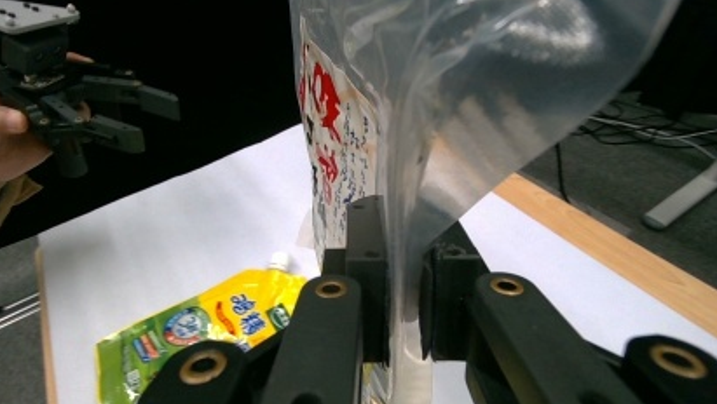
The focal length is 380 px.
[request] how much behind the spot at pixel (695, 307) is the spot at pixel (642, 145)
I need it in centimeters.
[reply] around 123.7 cm
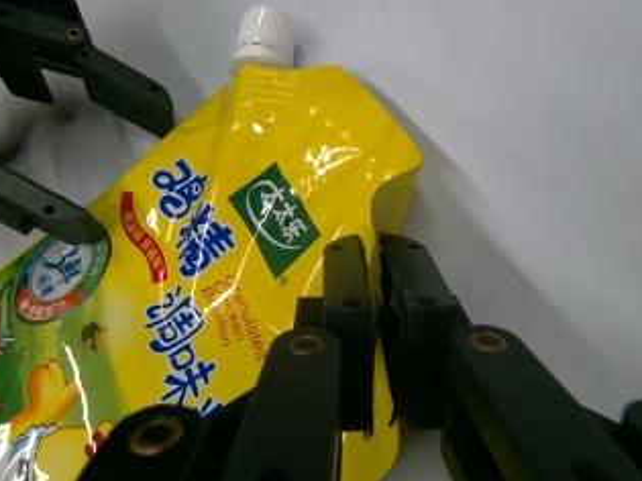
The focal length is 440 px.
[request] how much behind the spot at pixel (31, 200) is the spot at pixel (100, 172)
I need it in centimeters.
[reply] around 4.9 cm
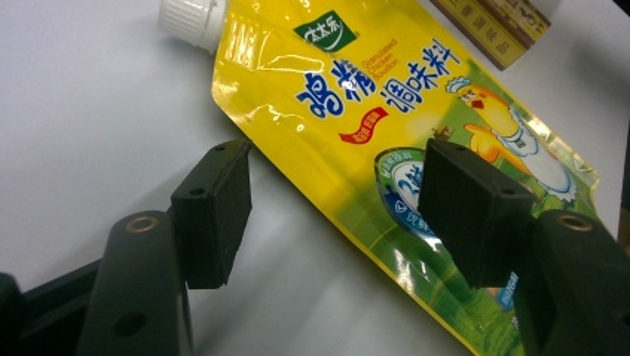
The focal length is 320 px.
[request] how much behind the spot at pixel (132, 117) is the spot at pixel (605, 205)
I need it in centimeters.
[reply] around 9.6 cm
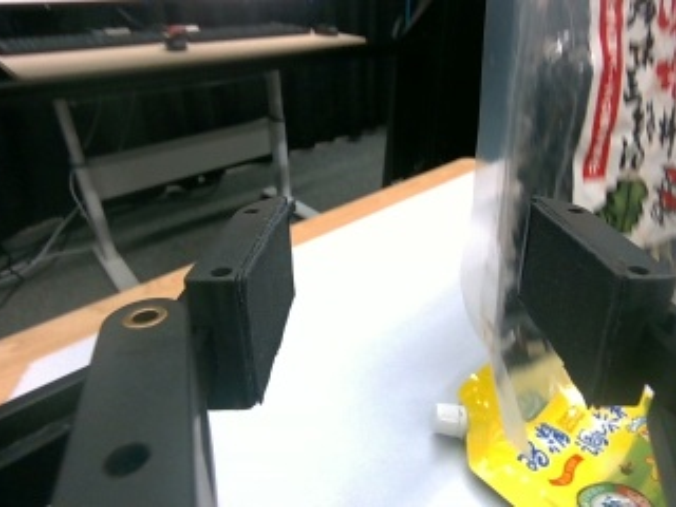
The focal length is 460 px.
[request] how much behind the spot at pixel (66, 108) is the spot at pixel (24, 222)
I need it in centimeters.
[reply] around 45.4 cm
